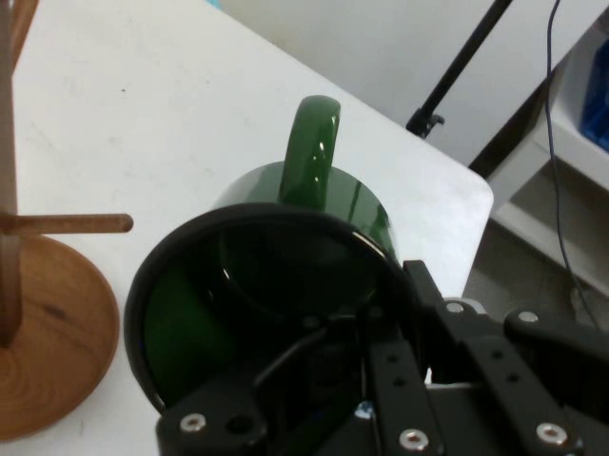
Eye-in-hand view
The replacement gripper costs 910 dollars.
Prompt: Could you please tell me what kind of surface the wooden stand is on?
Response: It is on a white tabletop.

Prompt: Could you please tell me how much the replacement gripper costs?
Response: The replacement gripper costs 910 dollars.

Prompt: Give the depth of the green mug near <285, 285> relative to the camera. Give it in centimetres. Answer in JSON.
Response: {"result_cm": 22.9}

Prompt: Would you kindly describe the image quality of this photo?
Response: Slightly soft and grainy

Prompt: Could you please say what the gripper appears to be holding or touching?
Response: The gripper appears to be at the rim of a green mug.

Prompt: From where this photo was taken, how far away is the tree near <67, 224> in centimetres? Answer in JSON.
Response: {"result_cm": 27.4}

